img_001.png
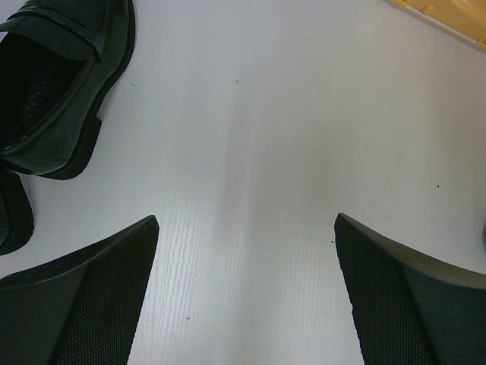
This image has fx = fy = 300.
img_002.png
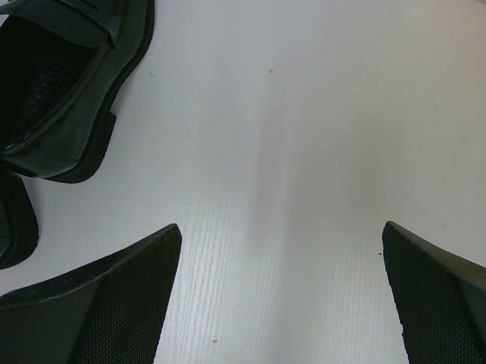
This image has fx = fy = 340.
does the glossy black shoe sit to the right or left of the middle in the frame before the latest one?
left
